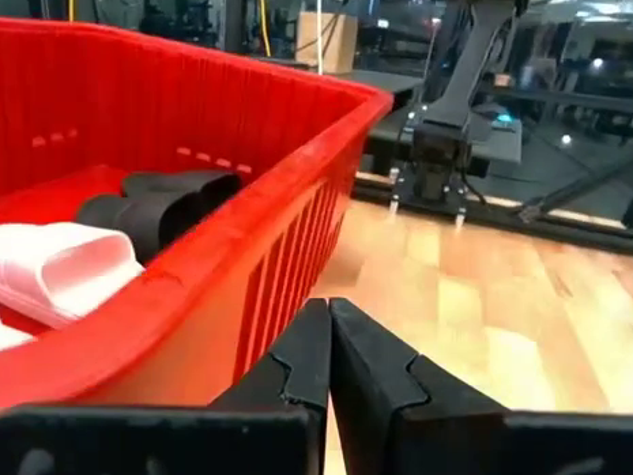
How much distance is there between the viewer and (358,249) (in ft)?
2.007

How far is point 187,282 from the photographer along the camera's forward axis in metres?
0.110

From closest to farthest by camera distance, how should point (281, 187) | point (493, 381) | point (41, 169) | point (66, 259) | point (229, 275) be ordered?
point (229, 275)
point (281, 187)
point (66, 259)
point (493, 381)
point (41, 169)

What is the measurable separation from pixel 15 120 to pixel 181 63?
22.2cm

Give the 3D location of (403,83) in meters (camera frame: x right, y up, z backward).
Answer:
(0.265, 0.476, -1.396)

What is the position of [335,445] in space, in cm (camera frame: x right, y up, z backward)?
(1.3, -14.7, -31.1)

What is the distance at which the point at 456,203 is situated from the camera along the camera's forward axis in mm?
769

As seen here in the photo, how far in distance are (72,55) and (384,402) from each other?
665 mm

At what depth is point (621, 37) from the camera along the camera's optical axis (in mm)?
3596

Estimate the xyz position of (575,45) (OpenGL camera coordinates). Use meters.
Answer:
(2.033, 1.519, -3.672)

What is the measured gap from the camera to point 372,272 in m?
0.556

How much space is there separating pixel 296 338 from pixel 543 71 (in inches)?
170.46

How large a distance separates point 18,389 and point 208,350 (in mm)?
92

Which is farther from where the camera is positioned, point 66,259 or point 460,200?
point 460,200

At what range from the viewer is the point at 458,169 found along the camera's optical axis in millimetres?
738

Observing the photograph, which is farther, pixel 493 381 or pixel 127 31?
pixel 127 31

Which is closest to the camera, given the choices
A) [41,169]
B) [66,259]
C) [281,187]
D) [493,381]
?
[281,187]

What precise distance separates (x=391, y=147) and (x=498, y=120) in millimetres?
504

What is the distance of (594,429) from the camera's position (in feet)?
0.118

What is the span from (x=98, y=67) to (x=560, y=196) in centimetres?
72.7

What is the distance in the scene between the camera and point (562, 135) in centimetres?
376.1

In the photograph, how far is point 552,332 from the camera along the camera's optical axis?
1.615 ft

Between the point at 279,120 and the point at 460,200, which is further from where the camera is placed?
the point at 460,200
